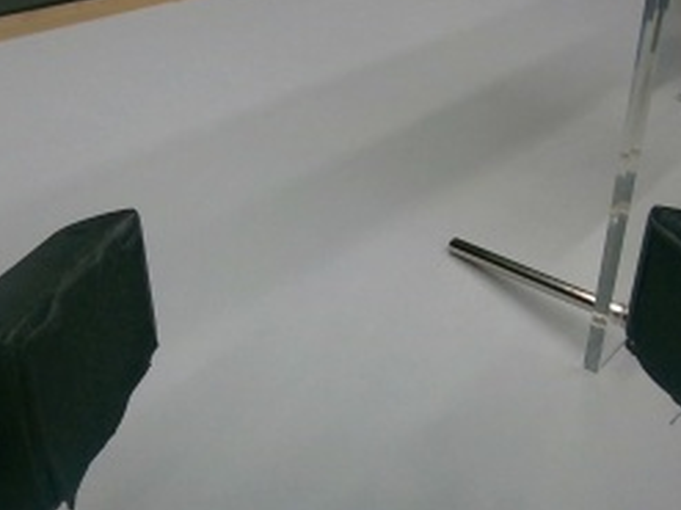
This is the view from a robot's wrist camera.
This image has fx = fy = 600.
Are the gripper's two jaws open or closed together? The jaws are open, with a wide gap between them.
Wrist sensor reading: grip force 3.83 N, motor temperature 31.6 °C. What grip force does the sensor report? The sensor reports a grip force of 3.83 N.
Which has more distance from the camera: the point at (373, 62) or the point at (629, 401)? the point at (373, 62)
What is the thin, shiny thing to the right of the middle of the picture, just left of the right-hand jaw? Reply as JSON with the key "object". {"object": "metal rod"}
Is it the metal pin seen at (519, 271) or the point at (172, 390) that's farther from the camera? the metal pin seen at (519, 271)
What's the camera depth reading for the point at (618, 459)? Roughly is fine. approx. 159 mm
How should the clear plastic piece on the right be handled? Hold it gently but firmly by its flat faces, so that it doesn't get scratched or cracked.
